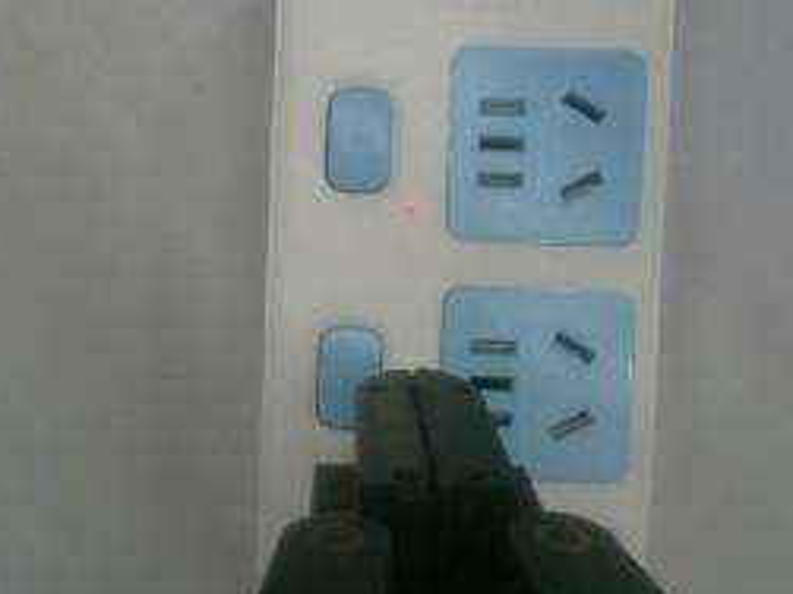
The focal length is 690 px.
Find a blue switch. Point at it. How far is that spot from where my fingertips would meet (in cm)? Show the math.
Where the fingertips would meet: pixel (403, 419), depth ≈ 11.2 cm
Blue switch: pixel (345, 377), depth ≈ 12.3 cm
Forward = object depth - fingertip depth = 12.3 - 11.2 = 1.1 cm
Right of the fingertips ≈ -0.9 cm
Down from the fingertips ≈ -0.7 cm
Distance = sqrt(forward^2 + right^2 + down^2) = sqrt(1.1^2 + (-0.9)^2 + (-0.7)^2) = 1.6 cm
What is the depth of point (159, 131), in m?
0.151
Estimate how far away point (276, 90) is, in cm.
12.2
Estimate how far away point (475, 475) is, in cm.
7.7
